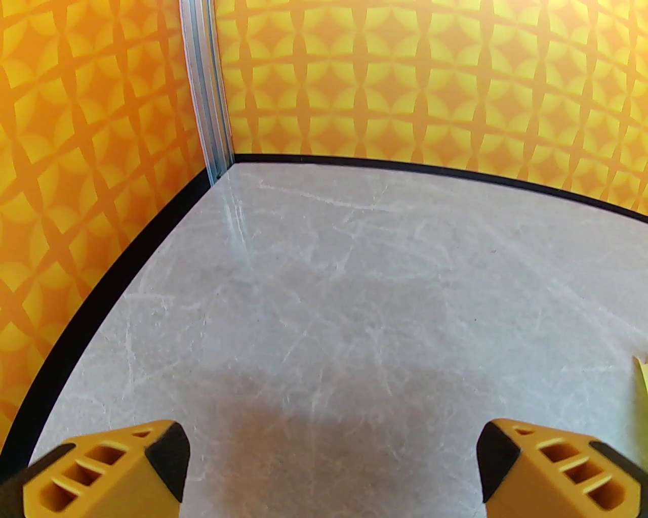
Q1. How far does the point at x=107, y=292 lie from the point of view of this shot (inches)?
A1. About 11.4 in

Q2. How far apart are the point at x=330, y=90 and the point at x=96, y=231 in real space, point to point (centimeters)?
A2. About 31.7 cm

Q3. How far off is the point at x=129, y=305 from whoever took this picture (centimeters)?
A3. About 25.1 cm

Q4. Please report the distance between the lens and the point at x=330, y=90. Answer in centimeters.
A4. About 38.1 cm

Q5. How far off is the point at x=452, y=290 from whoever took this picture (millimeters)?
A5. About 248 mm

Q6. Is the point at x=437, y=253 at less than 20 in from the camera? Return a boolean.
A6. True

